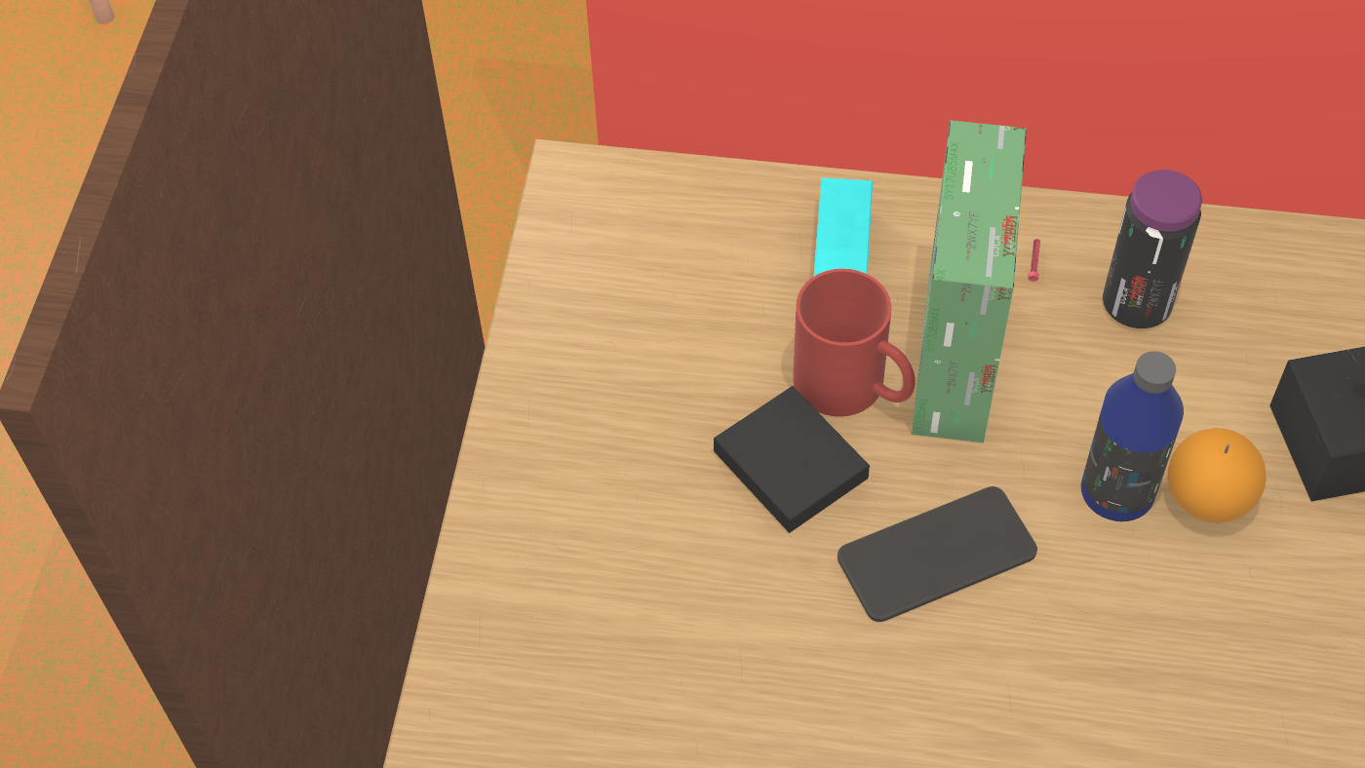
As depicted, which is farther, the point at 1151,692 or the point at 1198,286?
the point at 1198,286

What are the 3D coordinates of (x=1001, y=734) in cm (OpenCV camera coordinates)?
(24.7, 27.1, 154.7)

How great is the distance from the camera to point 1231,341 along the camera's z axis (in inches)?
68.80

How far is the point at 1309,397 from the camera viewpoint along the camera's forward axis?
1.627 m

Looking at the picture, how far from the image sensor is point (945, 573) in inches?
63.67

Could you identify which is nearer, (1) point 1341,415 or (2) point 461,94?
(1) point 1341,415

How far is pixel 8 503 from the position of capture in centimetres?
254.8

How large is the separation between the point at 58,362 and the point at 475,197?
1751mm

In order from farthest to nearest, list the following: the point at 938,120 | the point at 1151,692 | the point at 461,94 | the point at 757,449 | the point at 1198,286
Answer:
the point at 461,94
the point at 938,120
the point at 1198,286
the point at 757,449
the point at 1151,692

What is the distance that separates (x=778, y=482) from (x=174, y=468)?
55.3cm

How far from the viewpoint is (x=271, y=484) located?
1.485 m

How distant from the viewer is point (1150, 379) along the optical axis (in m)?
1.510

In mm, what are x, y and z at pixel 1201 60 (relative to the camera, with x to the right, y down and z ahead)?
(545, -339, 2099)

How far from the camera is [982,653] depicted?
1.586 m

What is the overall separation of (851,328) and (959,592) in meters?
0.257

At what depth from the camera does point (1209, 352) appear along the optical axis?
1.742 meters

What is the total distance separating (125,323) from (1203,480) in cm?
86.5

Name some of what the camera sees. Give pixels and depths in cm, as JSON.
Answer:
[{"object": "bolt", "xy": [1034, 261], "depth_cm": 179.1}, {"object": "box", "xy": [791, 458], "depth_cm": 166.4}]
